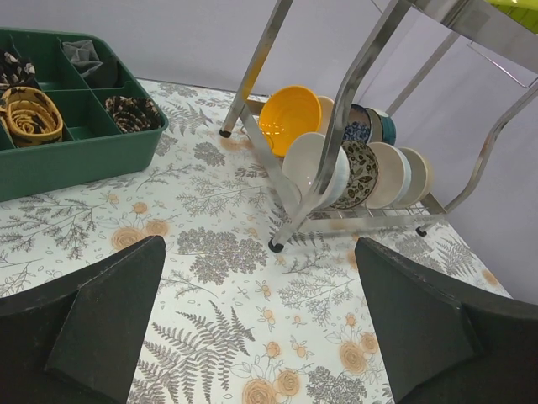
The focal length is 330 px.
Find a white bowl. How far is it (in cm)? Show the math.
Pixel: (392, 184)
Edge pixels: (387, 205), (390, 146)
Size in pixels = √((390 − 387)² + (205 − 146)²) = 59 px
Physical size ≈ 10.1 cm
Distance = focal length × physical size ÷ size in pixels = 330 × 10.1 ÷ 59 = 56.5 cm
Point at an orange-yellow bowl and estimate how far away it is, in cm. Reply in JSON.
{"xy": [290, 114], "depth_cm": 58.4}
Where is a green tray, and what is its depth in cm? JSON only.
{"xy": [94, 151], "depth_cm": 39.3}
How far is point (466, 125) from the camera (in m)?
0.784
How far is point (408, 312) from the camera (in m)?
0.097
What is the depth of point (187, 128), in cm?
60.3
